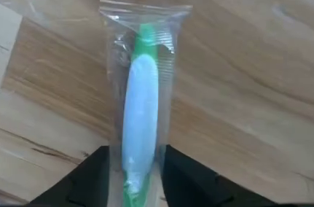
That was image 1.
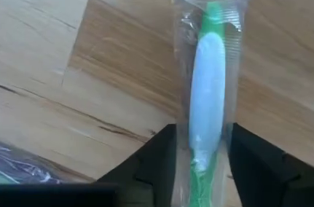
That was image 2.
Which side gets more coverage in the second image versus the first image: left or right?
Left.
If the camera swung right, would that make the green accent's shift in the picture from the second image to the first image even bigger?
Yes.
